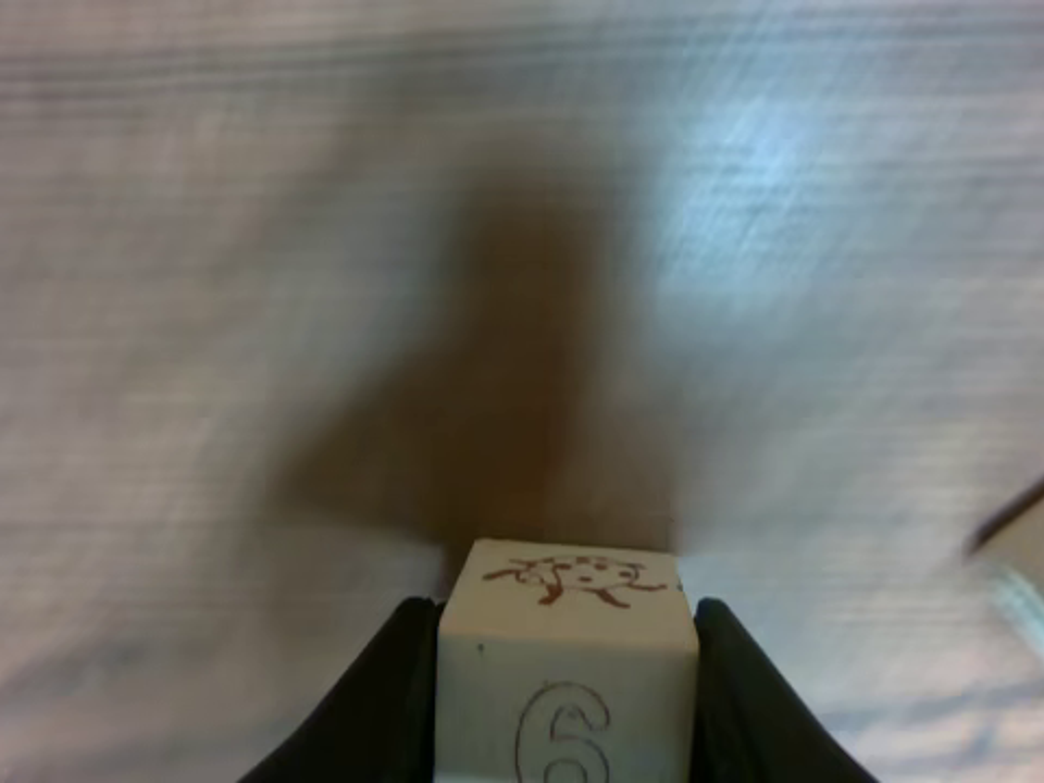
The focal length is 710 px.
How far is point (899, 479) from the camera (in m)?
0.106
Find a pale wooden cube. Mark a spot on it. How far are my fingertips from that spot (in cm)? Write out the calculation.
Where the fingertips would meet: pixel (538, 643), depth ~ 9.5 cm
Pale wooden cube: pixel (566, 631), depth ~ 8.2 cm
Forward = object depth - fingertip depth = 8.2 - 9.5 = -1.3 cm
Right of the fingertips ~ 0.3 cm
Down from the fingertips ~ -0.6 cm
Total distance = sqrt(forward**2 + right**2 + down**2) = sqrt((-1.3)**2 + 0.3**2 + (-0.6)**2) = 1.5 cm
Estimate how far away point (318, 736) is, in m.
0.061
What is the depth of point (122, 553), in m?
0.112
